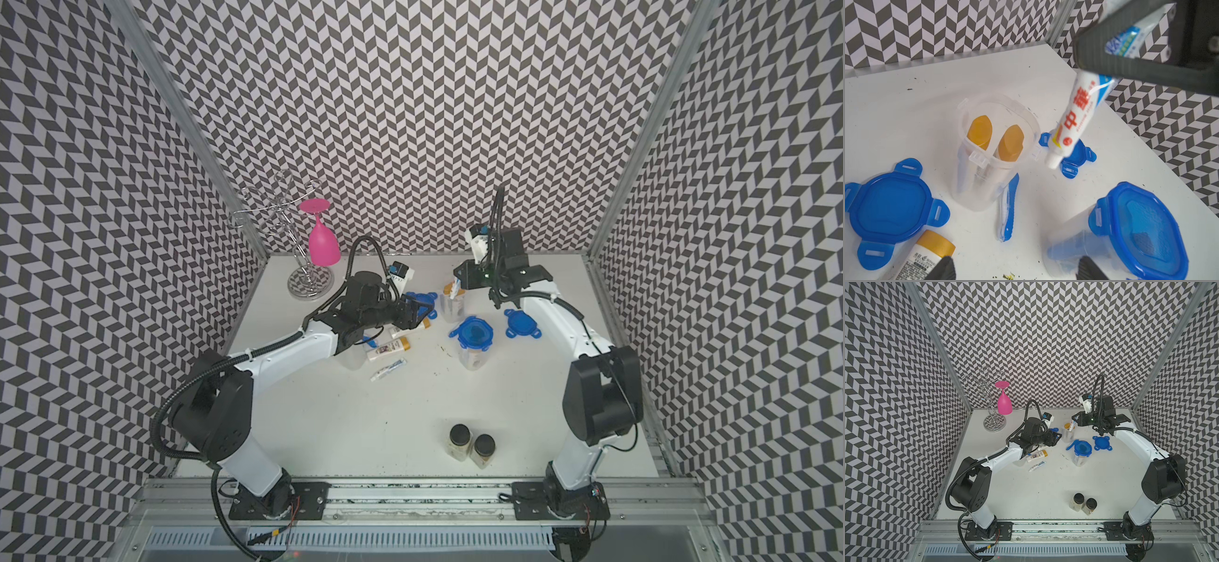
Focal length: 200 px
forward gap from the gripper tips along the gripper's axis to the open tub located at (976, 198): 13.4 centimeters
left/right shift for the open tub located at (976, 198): 3.9 centimeters left
